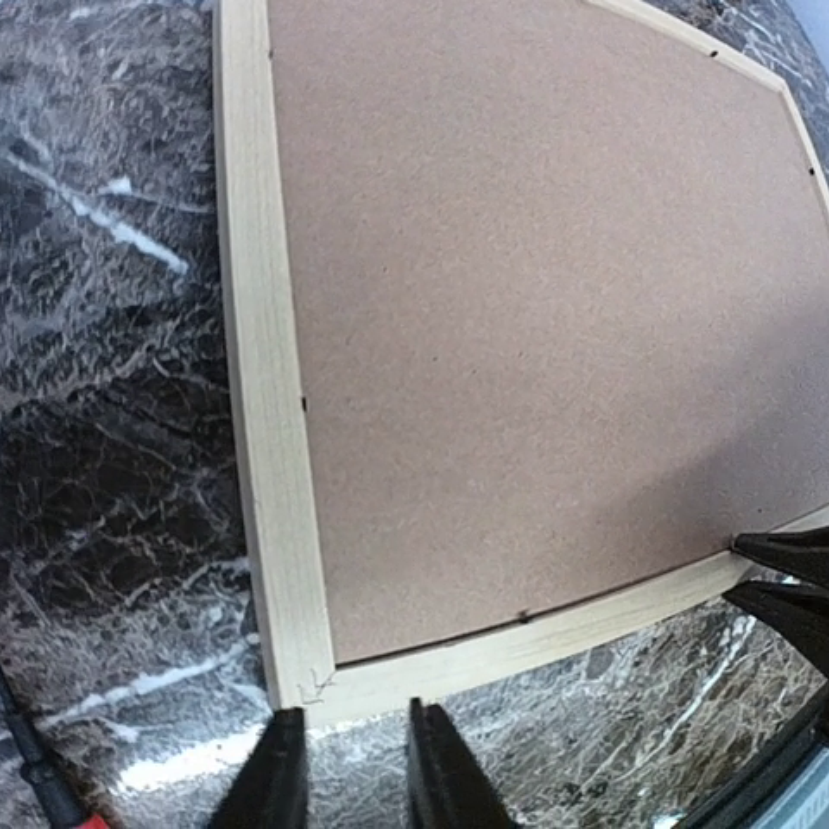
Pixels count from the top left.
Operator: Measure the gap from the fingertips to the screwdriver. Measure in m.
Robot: 0.125 metres
